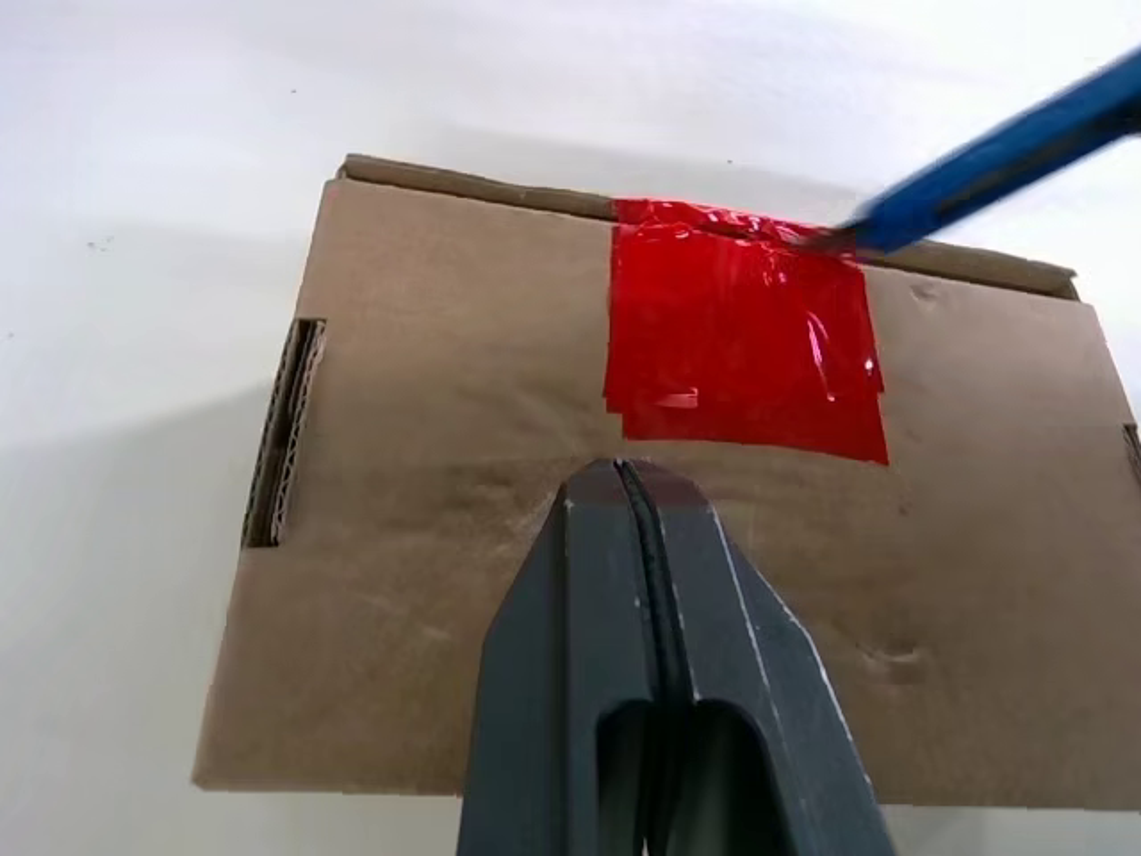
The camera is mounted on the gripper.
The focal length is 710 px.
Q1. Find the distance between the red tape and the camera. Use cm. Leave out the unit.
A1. 12.2

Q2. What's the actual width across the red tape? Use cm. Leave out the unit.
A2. 4.8

